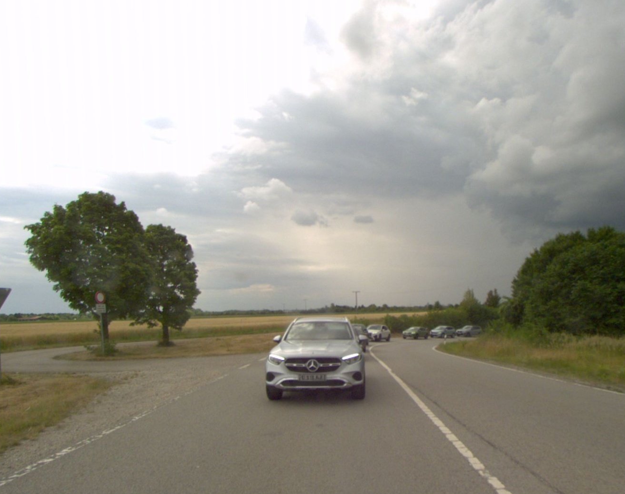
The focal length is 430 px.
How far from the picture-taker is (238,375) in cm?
1301

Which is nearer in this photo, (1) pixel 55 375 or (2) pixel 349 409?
(2) pixel 349 409

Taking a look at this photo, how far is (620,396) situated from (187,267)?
26.1m

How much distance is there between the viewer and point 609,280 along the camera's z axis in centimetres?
2243

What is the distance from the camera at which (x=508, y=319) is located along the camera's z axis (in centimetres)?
3182

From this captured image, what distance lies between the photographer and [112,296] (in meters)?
22.1

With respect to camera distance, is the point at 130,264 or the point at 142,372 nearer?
the point at 142,372

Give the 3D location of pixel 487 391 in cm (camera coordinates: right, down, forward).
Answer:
(406, 332, 924)

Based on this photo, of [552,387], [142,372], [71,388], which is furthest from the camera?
[142,372]

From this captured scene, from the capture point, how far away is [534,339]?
21885 millimetres

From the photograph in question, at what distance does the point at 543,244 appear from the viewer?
35272 mm

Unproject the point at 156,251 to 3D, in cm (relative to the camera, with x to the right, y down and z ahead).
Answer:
(-985, 50, 2930)

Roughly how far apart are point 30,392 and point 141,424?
6336 millimetres

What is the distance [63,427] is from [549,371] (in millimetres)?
13930

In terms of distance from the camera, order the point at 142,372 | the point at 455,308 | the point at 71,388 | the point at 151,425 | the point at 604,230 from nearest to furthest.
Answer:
the point at 151,425, the point at 71,388, the point at 142,372, the point at 604,230, the point at 455,308

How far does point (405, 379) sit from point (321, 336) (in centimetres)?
276

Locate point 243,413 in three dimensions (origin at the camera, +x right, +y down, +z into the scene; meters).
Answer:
(-1.23, 3.00, 7.55)

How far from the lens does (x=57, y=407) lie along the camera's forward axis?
9.15 m

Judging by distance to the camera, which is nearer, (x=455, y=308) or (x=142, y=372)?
(x=142, y=372)

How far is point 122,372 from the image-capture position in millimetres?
15737

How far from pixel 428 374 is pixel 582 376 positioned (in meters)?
4.74

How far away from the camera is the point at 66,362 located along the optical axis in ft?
68.4

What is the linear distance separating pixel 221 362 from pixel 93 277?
8.35 metres
